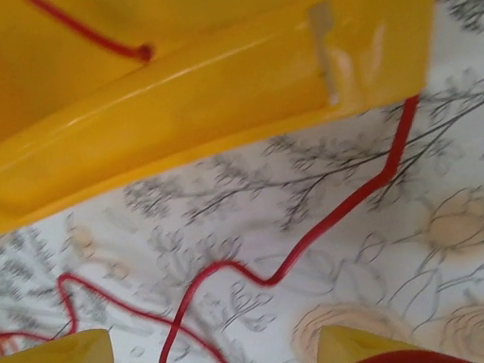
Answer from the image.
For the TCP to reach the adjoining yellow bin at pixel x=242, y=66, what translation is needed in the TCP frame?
0.004 m to the right, 0.067 m up and 0.006 m back, gripper frame.
